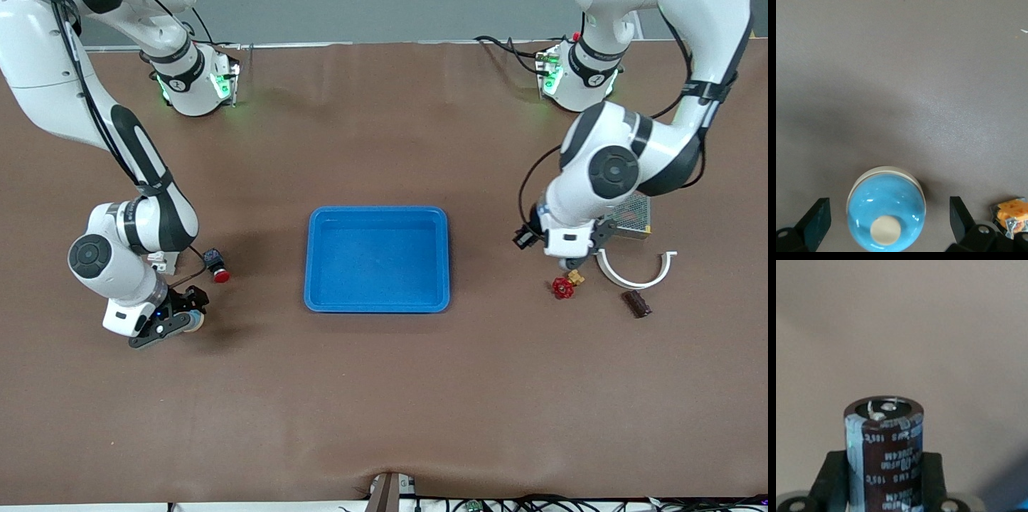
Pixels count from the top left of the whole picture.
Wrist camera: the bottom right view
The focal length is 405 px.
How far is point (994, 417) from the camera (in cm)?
31.3
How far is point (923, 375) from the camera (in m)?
0.308
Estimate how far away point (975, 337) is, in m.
0.296
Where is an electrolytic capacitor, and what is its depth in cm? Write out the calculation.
Location: (885, 464)
Edges: (848, 467), (921, 467)
Span in the image = 921 - 848 = 73 px
Actual span ~ 2.7 cm
Depth = focal length * actual span / span in the image = 405 * 2.7 / 73 = 15.0 cm
